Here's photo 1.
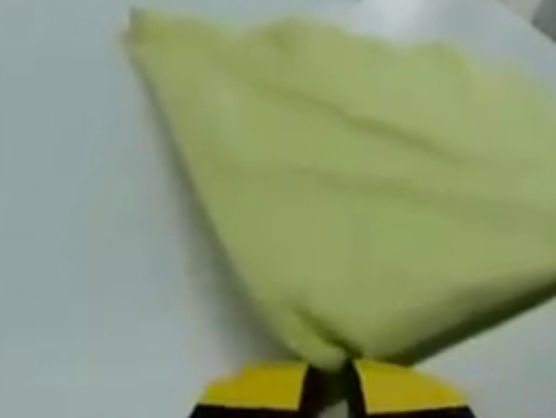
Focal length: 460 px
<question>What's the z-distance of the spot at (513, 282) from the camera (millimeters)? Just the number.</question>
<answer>169</answer>
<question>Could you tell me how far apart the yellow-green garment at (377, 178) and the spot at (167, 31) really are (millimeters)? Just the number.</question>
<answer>140</answer>
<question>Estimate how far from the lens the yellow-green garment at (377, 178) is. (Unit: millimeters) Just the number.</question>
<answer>190</answer>
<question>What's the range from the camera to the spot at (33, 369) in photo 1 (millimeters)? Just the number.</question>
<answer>103</answer>
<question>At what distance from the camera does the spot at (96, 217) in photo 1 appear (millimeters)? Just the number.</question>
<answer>144</answer>
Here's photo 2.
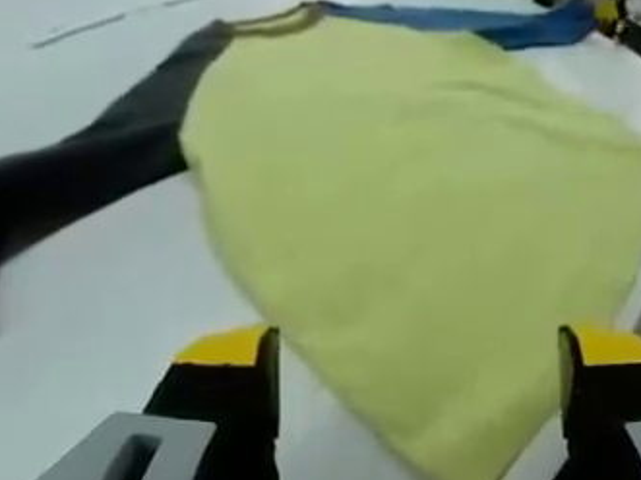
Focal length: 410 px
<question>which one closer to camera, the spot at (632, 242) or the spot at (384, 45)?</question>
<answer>spot at (632, 242)</answer>
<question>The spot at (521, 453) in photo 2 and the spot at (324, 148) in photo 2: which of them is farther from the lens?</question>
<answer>spot at (324, 148) in photo 2</answer>
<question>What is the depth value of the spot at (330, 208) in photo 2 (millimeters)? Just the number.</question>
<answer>231</answer>
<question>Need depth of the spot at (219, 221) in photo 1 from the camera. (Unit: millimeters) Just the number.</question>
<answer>150</answer>
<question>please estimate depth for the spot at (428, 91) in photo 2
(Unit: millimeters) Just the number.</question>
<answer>312</answer>
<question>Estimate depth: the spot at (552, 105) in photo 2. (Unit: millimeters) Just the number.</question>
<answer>313</answer>
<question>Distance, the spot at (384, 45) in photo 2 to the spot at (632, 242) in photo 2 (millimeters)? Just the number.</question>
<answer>288</answer>
